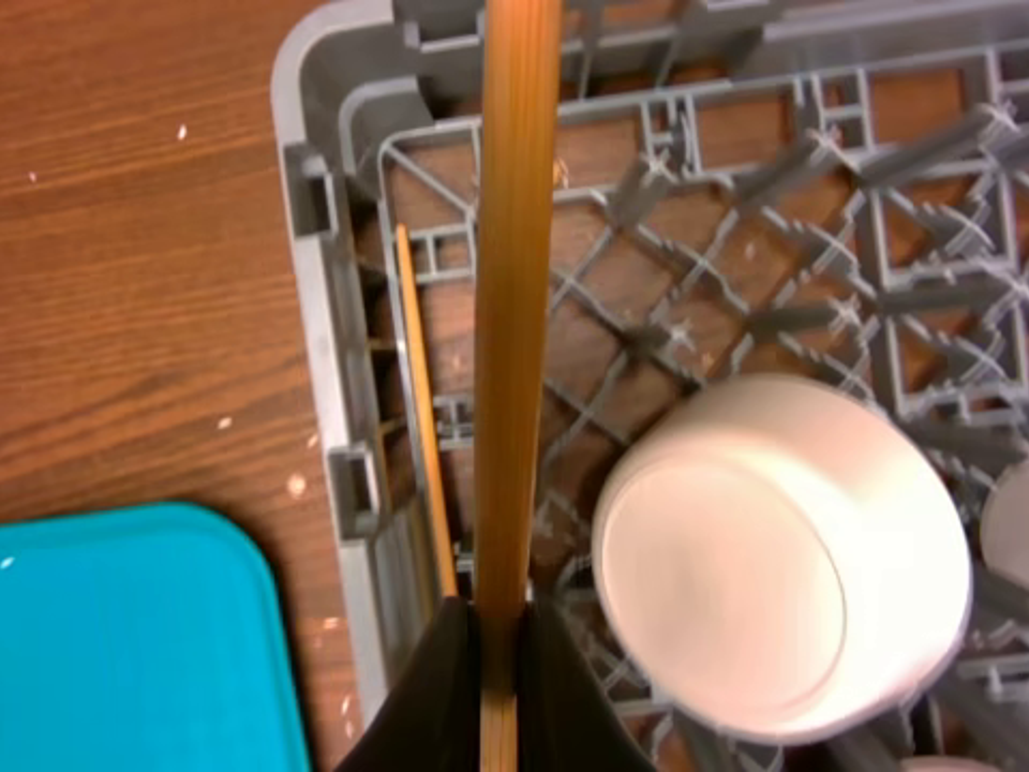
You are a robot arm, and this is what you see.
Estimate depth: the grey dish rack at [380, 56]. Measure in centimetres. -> The depth is 22.9 cm.
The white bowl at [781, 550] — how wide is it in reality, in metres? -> Probably around 0.108 m.
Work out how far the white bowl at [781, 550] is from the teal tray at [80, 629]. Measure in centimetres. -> About 30.9 cm apart.
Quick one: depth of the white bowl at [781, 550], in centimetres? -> About 19.4 cm from the camera.
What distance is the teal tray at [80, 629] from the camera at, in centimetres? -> That's 32.1 cm.
